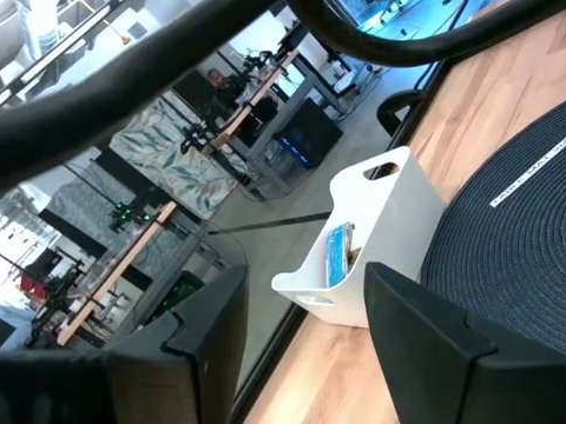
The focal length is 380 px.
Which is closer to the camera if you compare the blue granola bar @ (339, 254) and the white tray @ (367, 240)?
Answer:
the white tray
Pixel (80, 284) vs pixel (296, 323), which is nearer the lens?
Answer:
pixel (296, 323)
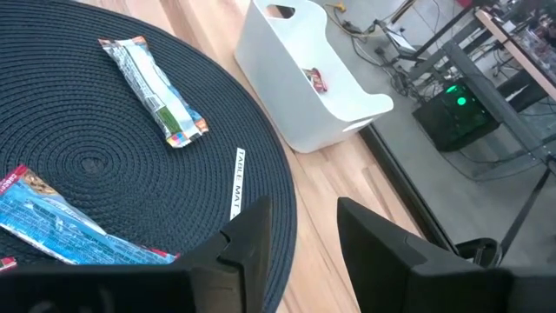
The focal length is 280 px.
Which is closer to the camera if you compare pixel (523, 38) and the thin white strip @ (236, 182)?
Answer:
the thin white strip @ (236, 182)
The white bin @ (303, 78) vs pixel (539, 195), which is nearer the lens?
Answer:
the white bin @ (303, 78)
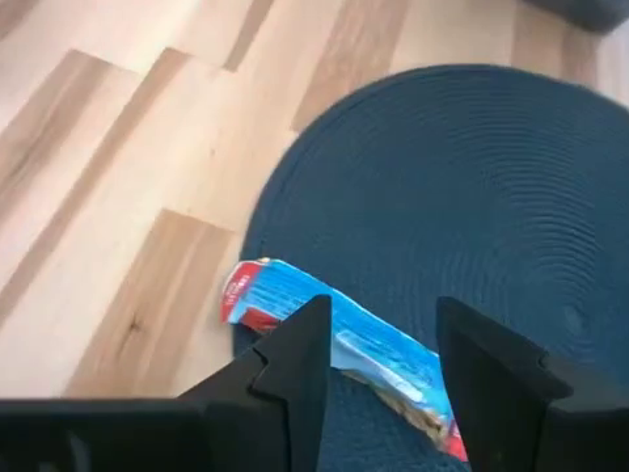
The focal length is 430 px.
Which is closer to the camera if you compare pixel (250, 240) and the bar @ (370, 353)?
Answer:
the bar @ (370, 353)
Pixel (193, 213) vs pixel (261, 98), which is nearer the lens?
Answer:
pixel (193, 213)
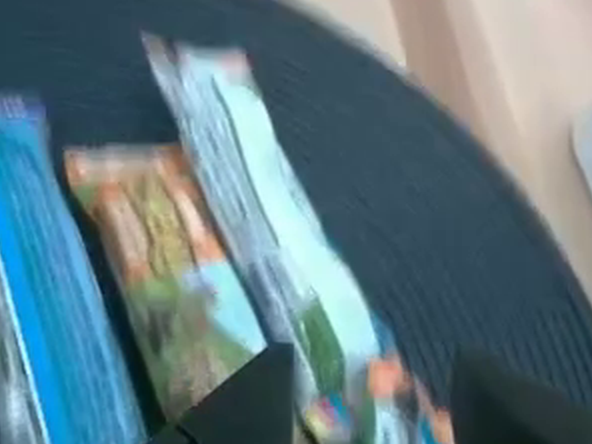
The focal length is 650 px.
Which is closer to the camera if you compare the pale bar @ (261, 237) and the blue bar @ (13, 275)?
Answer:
the blue bar
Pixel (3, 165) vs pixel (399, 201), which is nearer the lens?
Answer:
pixel (3, 165)
